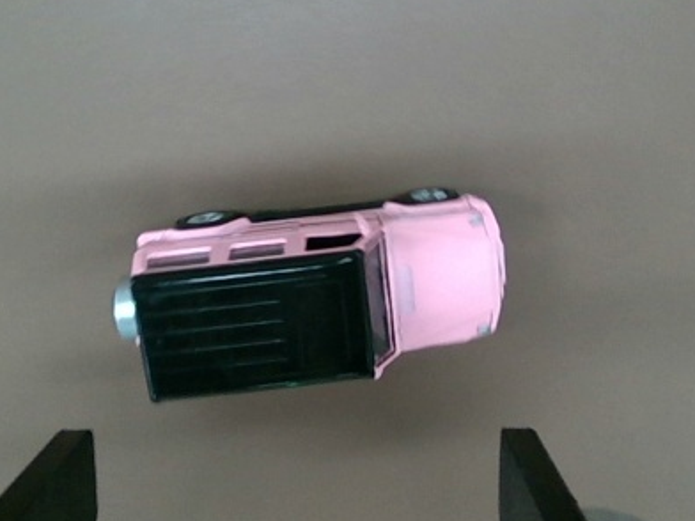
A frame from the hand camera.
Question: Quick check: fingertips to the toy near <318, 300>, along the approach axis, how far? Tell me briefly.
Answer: 1.6 inches or so.

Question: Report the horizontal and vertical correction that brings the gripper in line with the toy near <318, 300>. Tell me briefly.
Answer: Approximately 0.1 inches right and 0.9 inches up.

